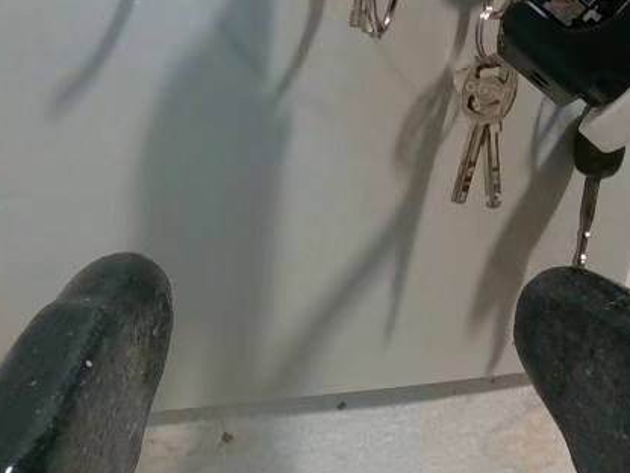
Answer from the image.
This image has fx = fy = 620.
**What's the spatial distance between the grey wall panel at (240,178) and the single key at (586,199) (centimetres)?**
16.7 centimetres

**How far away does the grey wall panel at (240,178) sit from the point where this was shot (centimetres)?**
21.7 centimetres

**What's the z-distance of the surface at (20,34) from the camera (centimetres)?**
17.9 centimetres

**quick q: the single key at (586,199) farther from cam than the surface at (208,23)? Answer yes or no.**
yes

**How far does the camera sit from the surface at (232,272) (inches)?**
8.9 inches

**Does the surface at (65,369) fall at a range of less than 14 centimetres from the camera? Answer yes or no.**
yes

